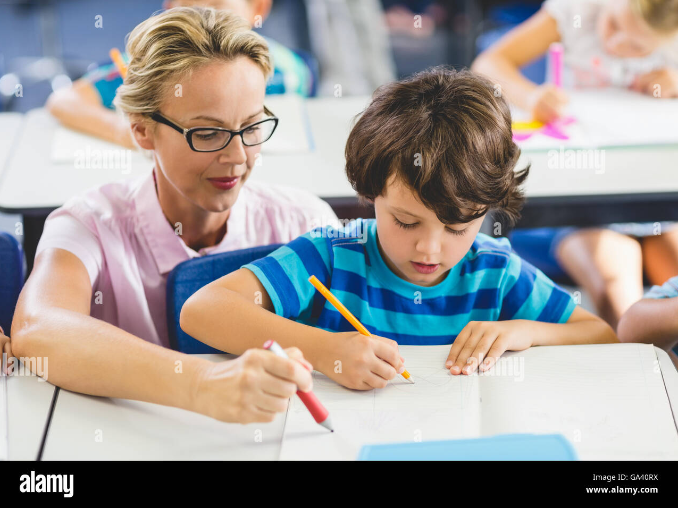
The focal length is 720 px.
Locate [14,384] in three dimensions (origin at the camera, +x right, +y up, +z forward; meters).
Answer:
(-0.49, -0.20, 1.09)

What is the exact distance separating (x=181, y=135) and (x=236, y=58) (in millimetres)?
173

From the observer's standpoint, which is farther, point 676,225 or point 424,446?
point 676,225

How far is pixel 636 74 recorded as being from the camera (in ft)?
7.84

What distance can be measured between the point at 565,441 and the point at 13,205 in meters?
1.40

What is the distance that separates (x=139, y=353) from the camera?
1.03 m

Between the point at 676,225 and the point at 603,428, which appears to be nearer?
the point at 603,428

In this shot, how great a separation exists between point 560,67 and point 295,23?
2.85 metres

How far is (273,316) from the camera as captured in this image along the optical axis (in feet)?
3.81

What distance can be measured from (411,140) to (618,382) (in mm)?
493

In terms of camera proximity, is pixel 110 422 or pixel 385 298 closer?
pixel 110 422

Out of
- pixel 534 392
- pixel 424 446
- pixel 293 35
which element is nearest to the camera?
pixel 424 446

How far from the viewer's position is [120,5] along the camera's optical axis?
192 inches

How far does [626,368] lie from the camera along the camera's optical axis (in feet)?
3.71

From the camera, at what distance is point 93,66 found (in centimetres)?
261

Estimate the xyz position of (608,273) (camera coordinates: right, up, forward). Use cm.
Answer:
(70, -5, 189)

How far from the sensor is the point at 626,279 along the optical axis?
1.87m

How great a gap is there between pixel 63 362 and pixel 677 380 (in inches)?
36.3

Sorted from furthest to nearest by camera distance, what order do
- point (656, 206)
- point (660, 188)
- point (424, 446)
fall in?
point (656, 206)
point (660, 188)
point (424, 446)

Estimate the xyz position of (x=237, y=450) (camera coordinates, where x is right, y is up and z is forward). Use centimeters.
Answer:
(-13, -26, 96)

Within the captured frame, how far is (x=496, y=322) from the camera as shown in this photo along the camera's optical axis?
1.20 m

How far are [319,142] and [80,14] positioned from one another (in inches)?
136

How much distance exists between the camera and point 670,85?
2291mm
